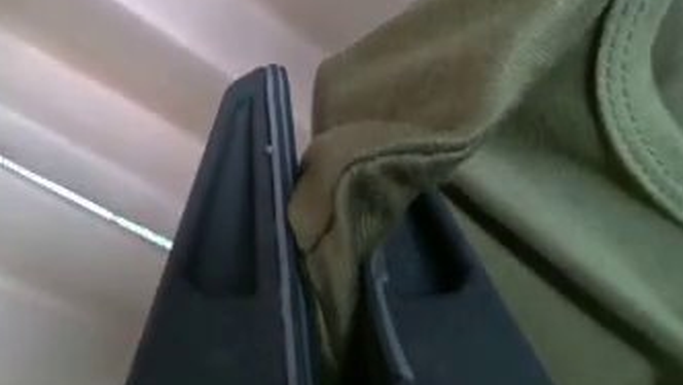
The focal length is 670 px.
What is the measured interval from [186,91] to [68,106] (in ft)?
0.408

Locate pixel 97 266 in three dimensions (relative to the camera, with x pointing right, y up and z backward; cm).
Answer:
(-26.0, -7.9, -70.4)

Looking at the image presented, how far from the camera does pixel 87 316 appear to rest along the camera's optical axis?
747 mm

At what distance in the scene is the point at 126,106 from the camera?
682 millimetres

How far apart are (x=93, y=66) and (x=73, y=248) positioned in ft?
0.615

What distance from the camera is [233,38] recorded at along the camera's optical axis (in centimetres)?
69.3

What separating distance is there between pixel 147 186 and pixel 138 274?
12.6cm

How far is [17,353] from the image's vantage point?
69.1 cm

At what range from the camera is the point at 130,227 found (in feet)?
2.250

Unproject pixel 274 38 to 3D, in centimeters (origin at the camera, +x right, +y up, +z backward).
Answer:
(-7.5, 17.0, -73.0)

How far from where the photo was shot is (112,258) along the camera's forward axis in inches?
27.70

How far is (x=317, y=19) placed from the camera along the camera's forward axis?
752 millimetres

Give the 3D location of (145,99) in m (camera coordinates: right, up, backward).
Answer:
(-0.208, 0.097, -0.688)

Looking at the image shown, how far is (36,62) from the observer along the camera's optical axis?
604 mm

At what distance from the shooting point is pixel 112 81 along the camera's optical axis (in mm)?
660

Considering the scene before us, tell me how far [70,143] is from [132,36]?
119 mm
